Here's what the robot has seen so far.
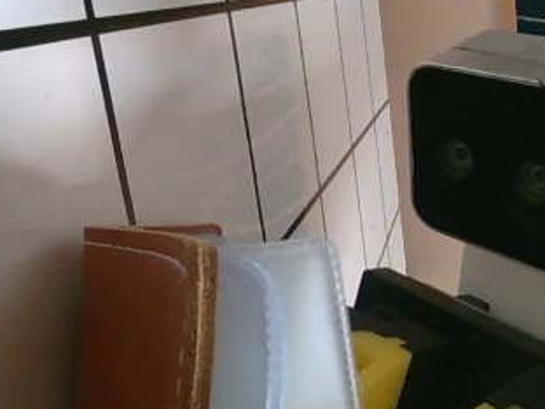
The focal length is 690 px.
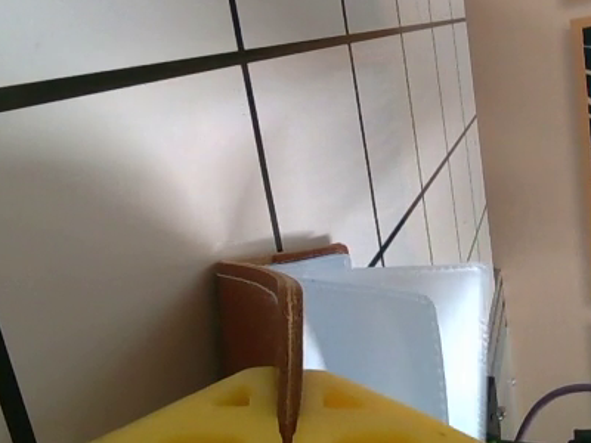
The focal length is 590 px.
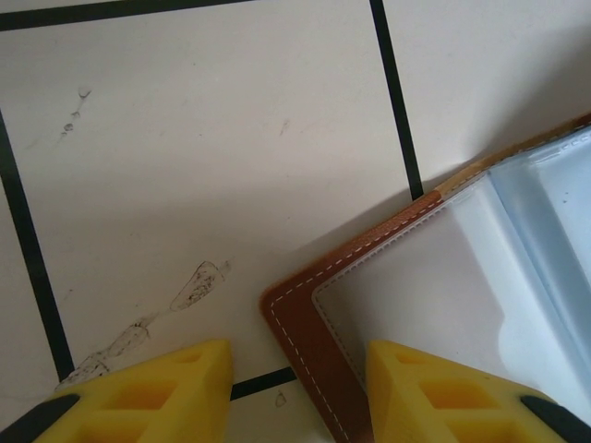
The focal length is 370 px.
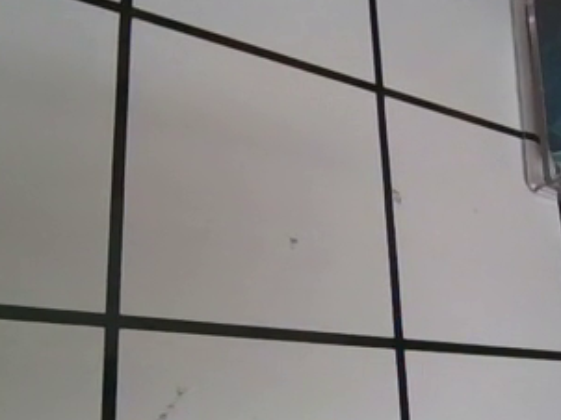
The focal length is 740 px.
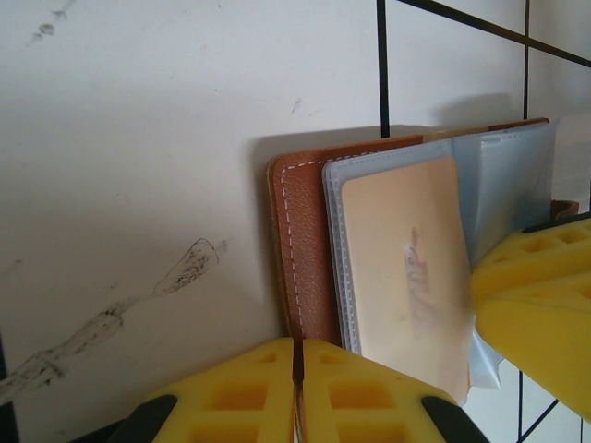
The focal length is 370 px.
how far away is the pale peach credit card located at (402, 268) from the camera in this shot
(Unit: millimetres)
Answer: 101 millimeters.
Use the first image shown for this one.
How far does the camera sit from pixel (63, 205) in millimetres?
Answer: 146 millimeters.
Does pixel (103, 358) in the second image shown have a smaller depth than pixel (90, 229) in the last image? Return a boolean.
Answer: False
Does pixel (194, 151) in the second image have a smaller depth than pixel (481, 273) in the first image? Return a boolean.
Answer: True
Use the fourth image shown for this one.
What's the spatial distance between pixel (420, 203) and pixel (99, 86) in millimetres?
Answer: 123 millimeters.
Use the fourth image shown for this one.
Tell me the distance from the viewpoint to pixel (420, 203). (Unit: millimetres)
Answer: 278 millimeters.
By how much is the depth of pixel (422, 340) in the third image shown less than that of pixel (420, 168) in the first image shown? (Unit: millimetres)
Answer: 59 millimeters.
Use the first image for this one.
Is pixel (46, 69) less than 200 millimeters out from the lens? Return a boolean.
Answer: True
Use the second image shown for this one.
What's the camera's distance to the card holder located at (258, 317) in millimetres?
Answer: 128 millimeters.
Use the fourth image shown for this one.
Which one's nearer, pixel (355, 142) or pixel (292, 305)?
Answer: Pixel (292, 305).
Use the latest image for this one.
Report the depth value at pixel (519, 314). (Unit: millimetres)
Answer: 103 millimeters.
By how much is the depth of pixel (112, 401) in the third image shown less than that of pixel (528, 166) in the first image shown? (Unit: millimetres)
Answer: 79 millimeters.
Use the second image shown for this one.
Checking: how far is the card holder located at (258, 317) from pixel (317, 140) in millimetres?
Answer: 102 millimeters.
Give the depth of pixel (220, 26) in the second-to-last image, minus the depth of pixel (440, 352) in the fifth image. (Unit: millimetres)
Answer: 144 millimeters.
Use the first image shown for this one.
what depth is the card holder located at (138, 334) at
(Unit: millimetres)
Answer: 115 millimeters.
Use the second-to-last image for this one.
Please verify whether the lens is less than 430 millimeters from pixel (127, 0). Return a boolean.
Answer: True
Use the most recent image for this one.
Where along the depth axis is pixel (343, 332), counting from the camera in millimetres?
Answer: 93 millimeters.
